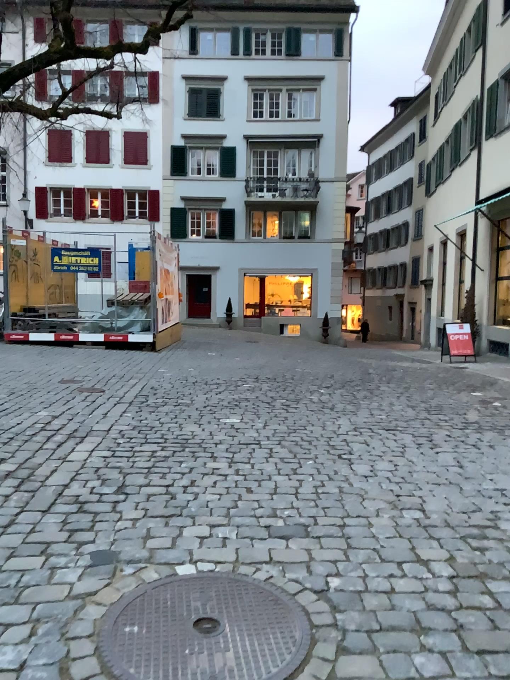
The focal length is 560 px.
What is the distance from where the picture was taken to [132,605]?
217 cm

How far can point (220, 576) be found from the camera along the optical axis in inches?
94.5

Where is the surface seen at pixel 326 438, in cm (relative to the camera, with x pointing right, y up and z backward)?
(62, -90, -482)

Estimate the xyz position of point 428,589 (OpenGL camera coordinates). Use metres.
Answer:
(0.72, -1.07, -2.35)

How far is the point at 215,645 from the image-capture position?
194 centimetres

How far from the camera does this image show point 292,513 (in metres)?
3.14

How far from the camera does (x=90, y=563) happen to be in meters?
2.50

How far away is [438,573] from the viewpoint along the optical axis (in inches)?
98.0

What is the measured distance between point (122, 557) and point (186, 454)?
1.69 m

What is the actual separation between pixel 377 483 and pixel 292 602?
1631mm

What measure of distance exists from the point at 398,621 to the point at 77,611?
121 cm

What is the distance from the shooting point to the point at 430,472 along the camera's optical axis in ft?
12.9

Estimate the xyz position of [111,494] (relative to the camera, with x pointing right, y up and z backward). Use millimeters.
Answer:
(-849, -963, -3357)

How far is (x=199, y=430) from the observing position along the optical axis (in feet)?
16.2

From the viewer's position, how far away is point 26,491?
337 cm

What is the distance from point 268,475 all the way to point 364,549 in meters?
1.19
